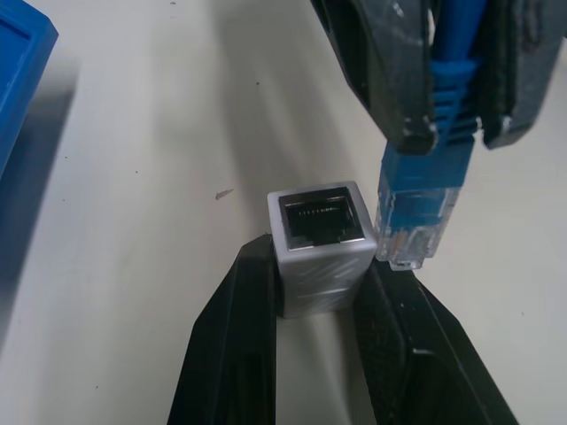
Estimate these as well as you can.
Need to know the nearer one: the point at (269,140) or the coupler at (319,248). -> coupler at (319,248)
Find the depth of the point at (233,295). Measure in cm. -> 7.0
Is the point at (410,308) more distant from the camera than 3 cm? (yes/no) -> Yes
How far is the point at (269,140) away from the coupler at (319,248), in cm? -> 7.3
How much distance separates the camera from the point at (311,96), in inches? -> 5.8
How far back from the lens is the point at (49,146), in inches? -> 5.4
